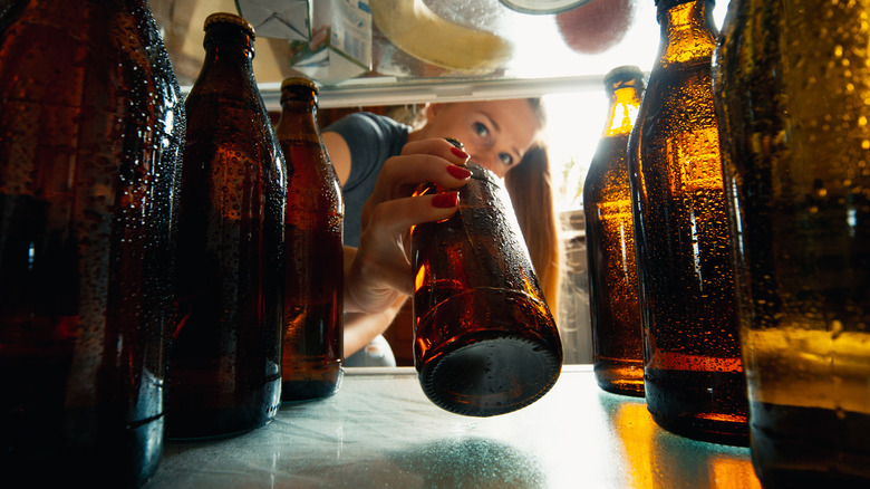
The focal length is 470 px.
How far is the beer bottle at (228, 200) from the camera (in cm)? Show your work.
Endpoints: (230, 13), (217, 438)
Actual span ≈ 32.2 cm
Span in the image = √((230 − 217)² + (438 − 13)²) = 425 px
Distance = focal length × actual span ÷ span in the image = 470 × 32.2 ÷ 425 = 35.6 cm
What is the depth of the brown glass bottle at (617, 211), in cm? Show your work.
Endpoints: (615, 69), (612, 392)
Actual span ≈ 38.4 cm
Span in the image = √((615 − 612)² + (392 − 69)²) = 323 px
Distance = focal length × actual span ÷ span in the image = 470 × 38.4 ÷ 323 = 55.9 cm
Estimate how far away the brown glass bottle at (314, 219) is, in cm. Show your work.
Endpoints: (308, 79), (314, 400)
Actual span ≈ 36.9 cm
Span in the image = √((314 − 308)² + (400 − 79)²) = 321 px
Distance = focal length × actual span ÷ span in the image = 470 × 36.9 ÷ 321 = 54.0 cm
